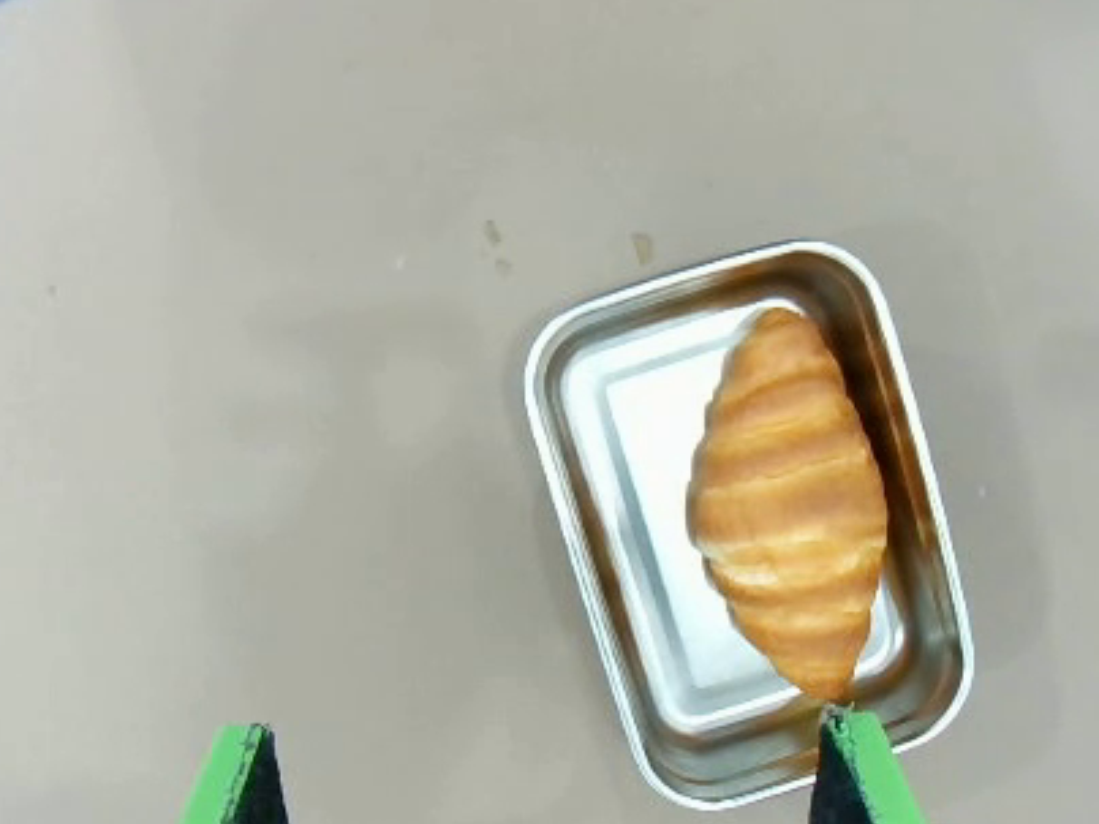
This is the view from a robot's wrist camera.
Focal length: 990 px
Prompt: In the real world, how wide is the bread at pixel (784, 501)?
Response: 70 mm

Prompt: The bread at pixel (784, 501) — how long is it?
Response: 135 mm

Prompt: How far is the bread at pixel (784, 501) from me, looking through this camera?
Response: 330 mm

